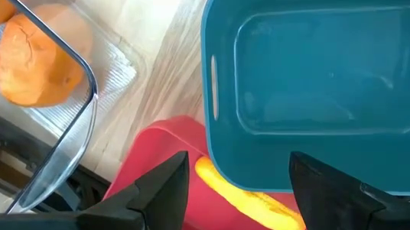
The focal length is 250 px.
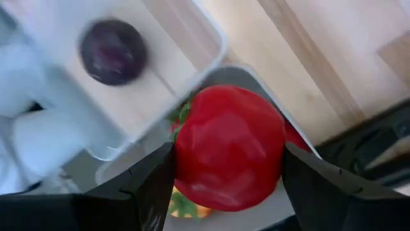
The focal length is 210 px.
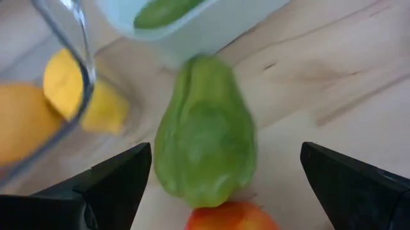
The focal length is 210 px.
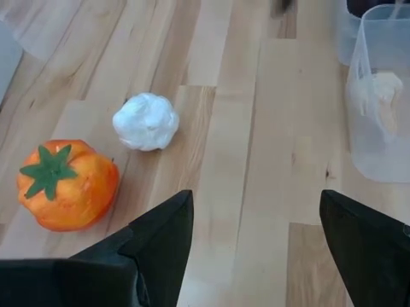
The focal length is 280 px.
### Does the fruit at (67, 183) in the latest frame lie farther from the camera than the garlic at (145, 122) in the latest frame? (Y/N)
N

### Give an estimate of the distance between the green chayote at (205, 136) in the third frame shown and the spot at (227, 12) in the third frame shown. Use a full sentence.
As the crow flies, the green chayote at (205, 136) in the third frame shown to the spot at (227, 12) in the third frame shown is 75 mm.

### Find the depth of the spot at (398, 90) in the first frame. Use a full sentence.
The range from the camera to the spot at (398, 90) in the first frame is 217 mm.

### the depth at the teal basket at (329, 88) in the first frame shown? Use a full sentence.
Measured from the camera, the teal basket at (329, 88) in the first frame shown is 227 mm away.

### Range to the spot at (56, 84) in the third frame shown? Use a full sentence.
The estimated depth of the spot at (56, 84) in the third frame shown from the camera is 136 mm.

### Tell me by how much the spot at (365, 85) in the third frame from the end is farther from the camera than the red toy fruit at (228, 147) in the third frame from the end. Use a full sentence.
The front-to-back separation from the red toy fruit at (228, 147) in the third frame from the end back to the spot at (365, 85) in the third frame from the end is 114 mm.

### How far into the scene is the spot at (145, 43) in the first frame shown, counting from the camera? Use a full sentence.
Along the camera's viewing axis, the spot at (145, 43) in the first frame shown is 246 mm out.

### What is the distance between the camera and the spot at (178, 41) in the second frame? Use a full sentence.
Looking through the camera, the spot at (178, 41) in the second frame is about 227 mm away.

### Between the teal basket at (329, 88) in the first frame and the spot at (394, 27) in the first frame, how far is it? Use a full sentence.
A string stretched from the spot at (394, 27) in the first frame to the teal basket at (329, 88) in the first frame would measure 71 mm.

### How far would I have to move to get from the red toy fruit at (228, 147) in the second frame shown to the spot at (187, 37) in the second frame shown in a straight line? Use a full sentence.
Measured in 3D, the distance from the red toy fruit at (228, 147) in the second frame shown to the spot at (187, 37) in the second frame shown is 168 mm.

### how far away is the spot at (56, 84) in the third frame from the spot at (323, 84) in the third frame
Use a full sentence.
The real-world distance between the spot at (323, 84) in the third frame and the spot at (56, 84) in the third frame is approximately 204 mm.

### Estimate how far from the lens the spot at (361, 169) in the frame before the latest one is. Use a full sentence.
From the lens, the spot at (361, 169) in the frame before the latest one is about 73 mm away.

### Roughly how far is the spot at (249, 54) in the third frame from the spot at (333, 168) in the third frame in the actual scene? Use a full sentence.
Taking depth into account, the spot at (249, 54) in the third frame and the spot at (333, 168) in the third frame are 126 mm apart.

